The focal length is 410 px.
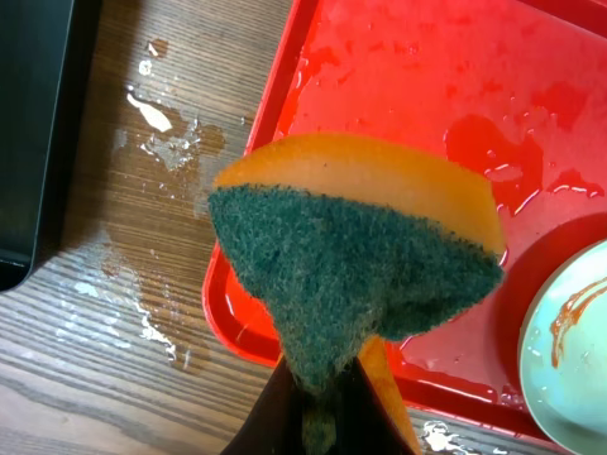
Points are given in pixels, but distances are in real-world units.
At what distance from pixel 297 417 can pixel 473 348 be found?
10.75 inches

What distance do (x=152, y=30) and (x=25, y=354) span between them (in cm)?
24.6

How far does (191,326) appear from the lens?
30.1 centimetres

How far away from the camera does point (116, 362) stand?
1.006ft

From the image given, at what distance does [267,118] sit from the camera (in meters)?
0.265

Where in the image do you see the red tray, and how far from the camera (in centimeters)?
[492, 144], 27.5 centimeters

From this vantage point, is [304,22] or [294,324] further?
[304,22]

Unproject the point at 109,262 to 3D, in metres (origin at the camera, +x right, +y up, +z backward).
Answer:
(-0.135, -0.024, -0.292)

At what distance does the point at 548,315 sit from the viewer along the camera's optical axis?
29.7 centimetres

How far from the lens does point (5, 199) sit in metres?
0.279

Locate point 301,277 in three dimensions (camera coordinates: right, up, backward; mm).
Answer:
(0, -9, -75)

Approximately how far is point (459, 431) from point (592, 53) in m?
0.293

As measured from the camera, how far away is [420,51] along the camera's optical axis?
0.866 ft

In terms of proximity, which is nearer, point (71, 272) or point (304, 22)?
point (304, 22)

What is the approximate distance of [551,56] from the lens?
26.4cm

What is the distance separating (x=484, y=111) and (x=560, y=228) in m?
0.102

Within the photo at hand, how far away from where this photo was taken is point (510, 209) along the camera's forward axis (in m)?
0.283
